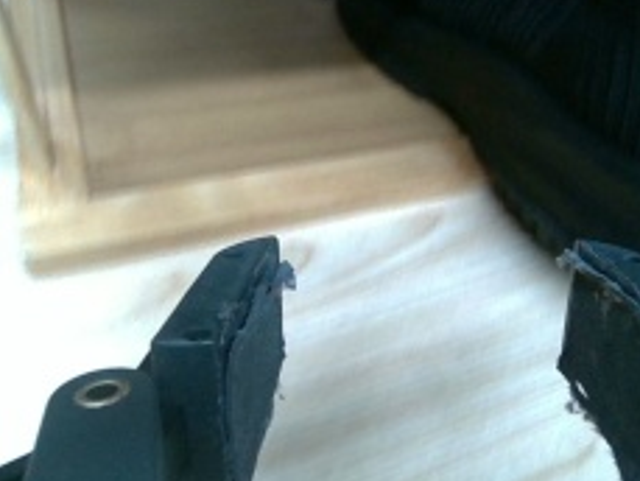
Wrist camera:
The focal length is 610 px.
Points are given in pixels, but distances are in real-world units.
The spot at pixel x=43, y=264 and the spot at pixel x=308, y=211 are 84 mm apart.
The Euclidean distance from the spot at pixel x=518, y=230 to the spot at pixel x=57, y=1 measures 225 mm.
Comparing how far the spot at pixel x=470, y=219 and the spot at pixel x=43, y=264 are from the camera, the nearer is the spot at pixel x=43, y=264.
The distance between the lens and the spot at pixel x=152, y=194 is 204 mm.
